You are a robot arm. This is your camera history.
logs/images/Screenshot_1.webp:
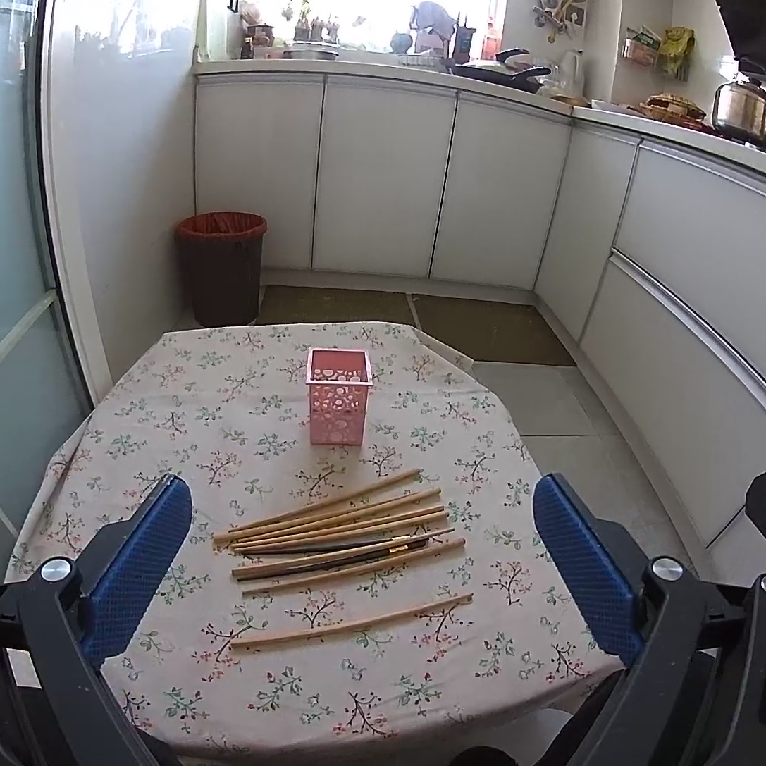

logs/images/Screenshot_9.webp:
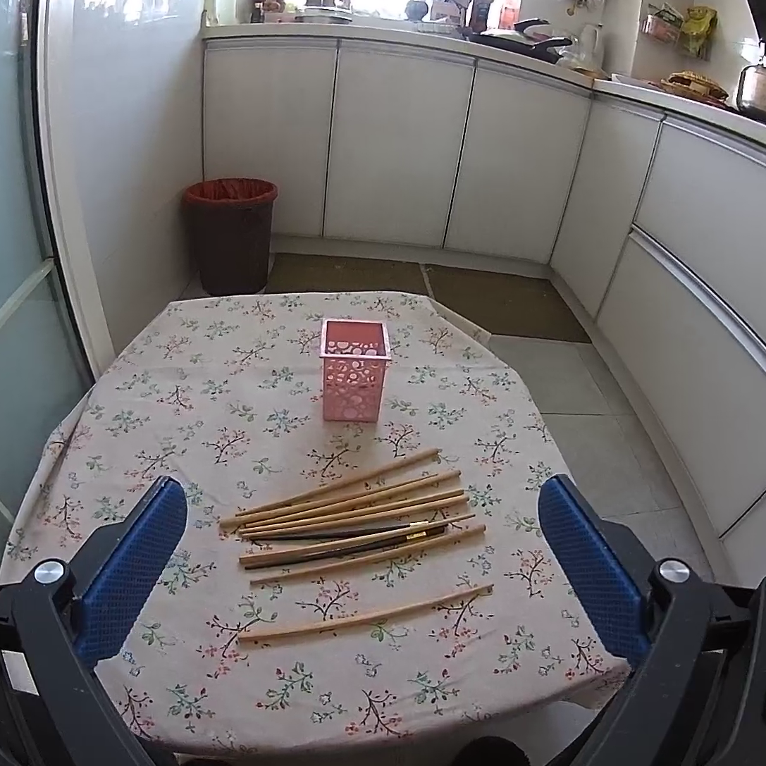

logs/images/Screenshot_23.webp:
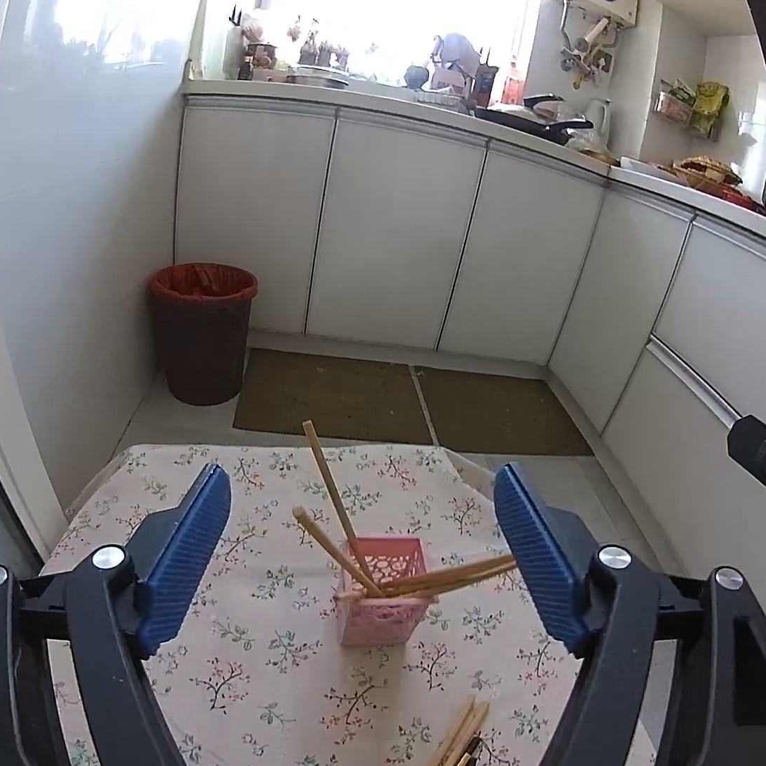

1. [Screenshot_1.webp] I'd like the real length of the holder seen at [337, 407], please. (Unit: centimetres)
A ruler laid along the holder seen at [337, 407] would read about 12.5 cm.
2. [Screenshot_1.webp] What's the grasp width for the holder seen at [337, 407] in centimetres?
A gripper closing on the holder seen at [337, 407] needs an opening of about 7.0 cm.
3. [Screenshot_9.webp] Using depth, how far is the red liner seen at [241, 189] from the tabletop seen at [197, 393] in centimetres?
The red liner seen at [241, 189] and the tabletop seen at [197, 393] are 88.4 cm apart.
